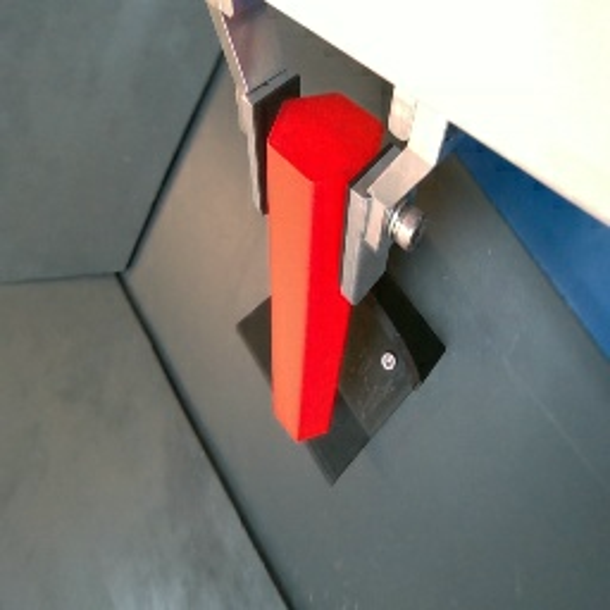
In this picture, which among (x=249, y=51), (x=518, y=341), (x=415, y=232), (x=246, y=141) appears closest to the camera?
(x=415, y=232)

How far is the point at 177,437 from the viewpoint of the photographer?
14.81 inches

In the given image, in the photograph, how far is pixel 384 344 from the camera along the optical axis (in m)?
0.274

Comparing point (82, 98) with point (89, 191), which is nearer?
point (82, 98)

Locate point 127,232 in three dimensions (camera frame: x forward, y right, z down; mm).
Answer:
(403, -186, -59)

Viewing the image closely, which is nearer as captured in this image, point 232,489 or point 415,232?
point 415,232

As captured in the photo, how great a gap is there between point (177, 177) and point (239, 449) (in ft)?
0.702

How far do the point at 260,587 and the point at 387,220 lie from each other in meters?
0.321

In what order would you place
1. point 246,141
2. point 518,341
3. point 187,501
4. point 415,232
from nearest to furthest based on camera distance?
1. point 415,232
2. point 518,341
3. point 246,141
4. point 187,501

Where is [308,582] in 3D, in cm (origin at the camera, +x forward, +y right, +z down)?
(33.3, 0.9, 18.8)

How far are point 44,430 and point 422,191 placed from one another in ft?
1.290

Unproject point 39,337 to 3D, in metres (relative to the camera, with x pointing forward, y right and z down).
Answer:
(0.403, -0.283, 0.027)

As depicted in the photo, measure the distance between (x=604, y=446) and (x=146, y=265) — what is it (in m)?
0.410

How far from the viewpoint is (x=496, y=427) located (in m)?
0.246

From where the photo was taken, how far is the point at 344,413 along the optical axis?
290 millimetres

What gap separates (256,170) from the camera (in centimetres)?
14.2

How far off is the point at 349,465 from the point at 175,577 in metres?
0.181

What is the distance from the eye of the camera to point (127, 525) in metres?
0.348

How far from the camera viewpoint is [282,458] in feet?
1.108

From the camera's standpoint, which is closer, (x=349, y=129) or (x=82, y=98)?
(x=349, y=129)

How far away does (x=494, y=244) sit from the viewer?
0.785 feet

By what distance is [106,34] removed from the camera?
319mm

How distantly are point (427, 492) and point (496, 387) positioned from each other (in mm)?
78
